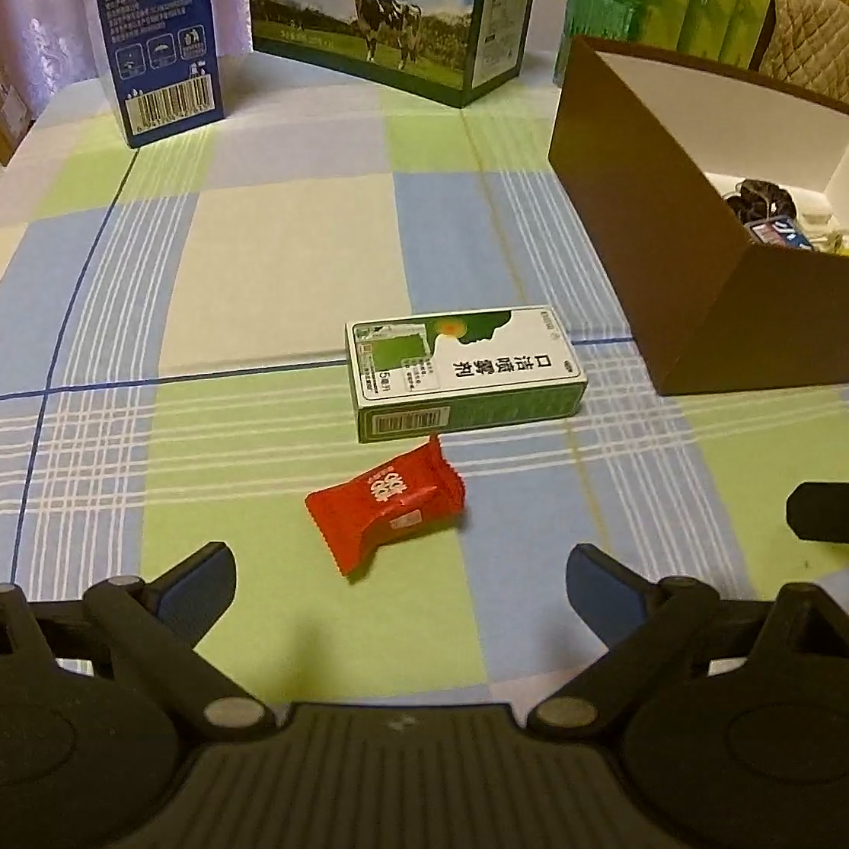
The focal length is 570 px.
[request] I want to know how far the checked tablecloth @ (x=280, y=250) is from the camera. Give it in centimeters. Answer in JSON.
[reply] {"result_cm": 34.6}
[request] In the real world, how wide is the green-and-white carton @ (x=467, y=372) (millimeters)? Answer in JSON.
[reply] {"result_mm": 61}
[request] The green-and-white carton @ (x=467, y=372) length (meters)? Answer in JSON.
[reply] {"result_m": 0.113}
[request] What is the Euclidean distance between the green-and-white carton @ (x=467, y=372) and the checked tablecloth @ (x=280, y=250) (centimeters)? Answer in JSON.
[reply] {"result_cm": 15.8}
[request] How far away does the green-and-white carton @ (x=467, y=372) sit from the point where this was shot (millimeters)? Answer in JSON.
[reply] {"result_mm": 267}
